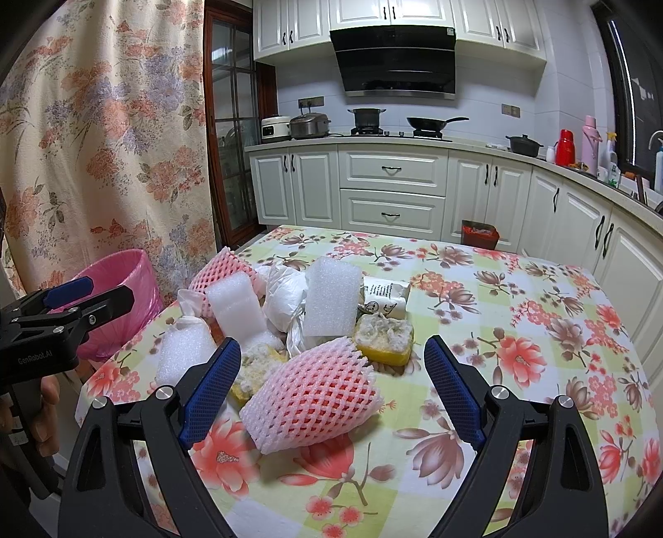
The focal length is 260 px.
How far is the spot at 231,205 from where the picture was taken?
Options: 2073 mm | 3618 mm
2073 mm
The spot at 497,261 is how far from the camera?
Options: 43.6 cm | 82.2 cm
43.6 cm
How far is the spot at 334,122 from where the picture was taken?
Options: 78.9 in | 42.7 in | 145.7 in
78.9 in
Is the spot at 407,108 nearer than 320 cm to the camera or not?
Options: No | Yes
Yes
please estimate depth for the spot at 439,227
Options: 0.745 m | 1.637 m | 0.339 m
1.637 m
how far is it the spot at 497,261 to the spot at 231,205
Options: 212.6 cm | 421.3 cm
212.6 cm
